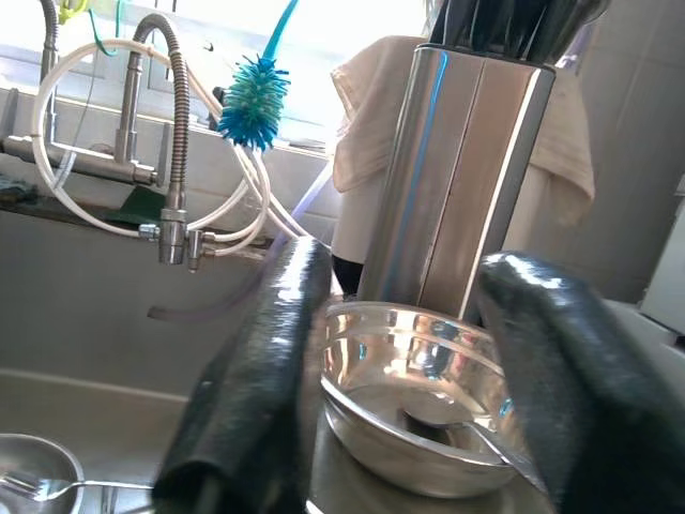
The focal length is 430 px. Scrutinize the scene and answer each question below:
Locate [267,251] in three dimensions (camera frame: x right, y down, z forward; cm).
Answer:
(-9.2, 0.5, 52.6)

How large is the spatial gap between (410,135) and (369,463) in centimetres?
24.1

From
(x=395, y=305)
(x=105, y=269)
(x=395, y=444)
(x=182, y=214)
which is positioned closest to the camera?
(x=395, y=444)

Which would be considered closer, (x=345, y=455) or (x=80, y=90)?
(x=345, y=455)

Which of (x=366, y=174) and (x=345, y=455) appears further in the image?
(x=366, y=174)

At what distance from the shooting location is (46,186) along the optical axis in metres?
0.534

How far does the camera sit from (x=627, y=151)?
0.572 m

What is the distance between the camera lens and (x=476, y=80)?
1.041ft

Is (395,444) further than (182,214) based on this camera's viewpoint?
No

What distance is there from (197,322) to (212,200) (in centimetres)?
15.8

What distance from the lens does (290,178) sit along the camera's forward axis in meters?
0.547

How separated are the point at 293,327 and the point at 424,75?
31.4cm

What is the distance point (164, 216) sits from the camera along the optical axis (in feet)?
1.327

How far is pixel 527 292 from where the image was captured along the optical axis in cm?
7.7

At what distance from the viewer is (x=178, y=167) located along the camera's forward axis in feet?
1.318

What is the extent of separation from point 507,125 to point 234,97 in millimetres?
247

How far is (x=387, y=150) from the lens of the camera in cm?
43.0

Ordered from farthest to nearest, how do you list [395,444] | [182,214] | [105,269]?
[105,269], [182,214], [395,444]

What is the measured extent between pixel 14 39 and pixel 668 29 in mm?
859

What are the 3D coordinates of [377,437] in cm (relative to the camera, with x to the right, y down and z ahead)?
(1.6, 8.6, 19.1)

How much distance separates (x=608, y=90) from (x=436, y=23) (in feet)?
1.149

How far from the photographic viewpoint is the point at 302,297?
0.070m

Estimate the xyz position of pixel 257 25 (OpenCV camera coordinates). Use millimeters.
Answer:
(-108, -284, 547)
